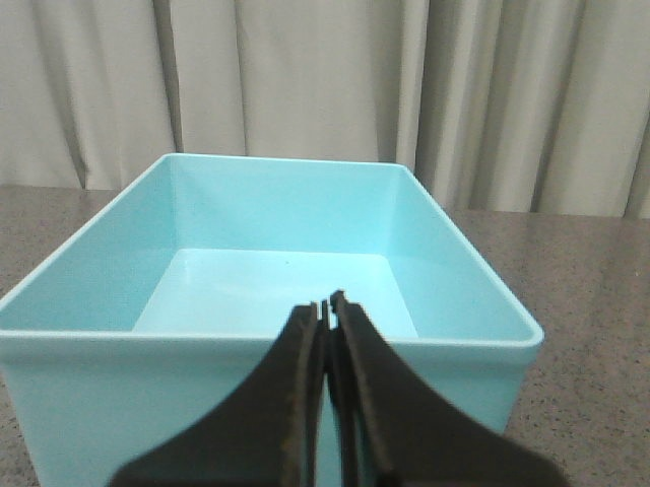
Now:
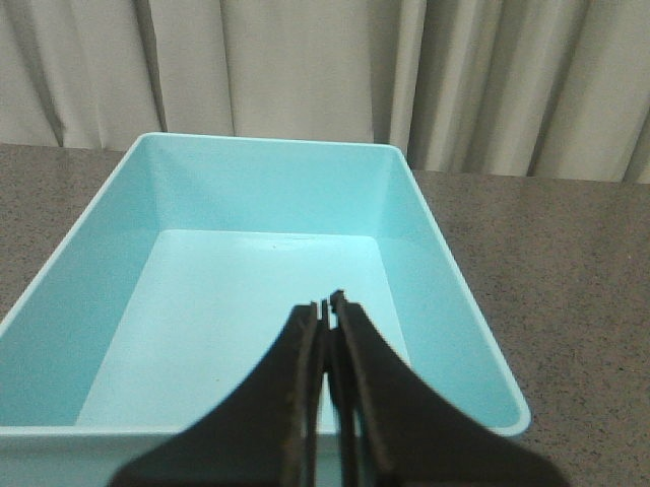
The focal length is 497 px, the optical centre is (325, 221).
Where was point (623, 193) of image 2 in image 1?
[625, 225]
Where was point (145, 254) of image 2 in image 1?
[163, 265]
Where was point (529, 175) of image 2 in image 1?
[533, 211]
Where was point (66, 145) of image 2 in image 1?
[89, 187]
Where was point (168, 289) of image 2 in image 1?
[184, 294]
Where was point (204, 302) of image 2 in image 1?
[219, 305]
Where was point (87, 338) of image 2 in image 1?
[108, 318]
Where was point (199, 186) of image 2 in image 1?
[216, 204]
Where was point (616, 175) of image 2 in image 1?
[617, 211]
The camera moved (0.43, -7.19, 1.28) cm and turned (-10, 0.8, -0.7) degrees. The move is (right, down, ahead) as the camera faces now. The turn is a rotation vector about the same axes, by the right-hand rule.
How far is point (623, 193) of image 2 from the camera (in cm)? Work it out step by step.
Match in image 1: (625, 225)
Lens distortion: small
Without the rotation = (625, 225) rotated by (10, -0.8, 0.7) degrees = (620, 141)
Shift in y = 141 - 193 = -52 px
Pixels from centre = 141 - 221 = -80 px
Depth = (focal length · move down - pixels from centre · move ahead) / shift = (497 · (-7.19) - (-80) · 1.28) / (-52) = (-3573.43 - (-102.4)) / (-52) = -3471.03 / (-52) = 66.8 cm
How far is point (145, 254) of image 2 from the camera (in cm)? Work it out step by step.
Match in image 1: (163, 265)
Lens distortion: small
Without the rotation = (163, 265) rotated by (10, -0.8, 0.7) degrees = (155, 176)
Shift in y = 176 - 254 = -78 px
Pixels from centre = 176 - 221 = -45 px
Depth = (focal length · move down - pixels from centre · move ahead) / shift = (497 · (-7.19) - (-45) · 1.28) / (-78) = (-3573.43 - (-57.6)) / (-78) = -3515.83 / (-78) = 45.1 cm
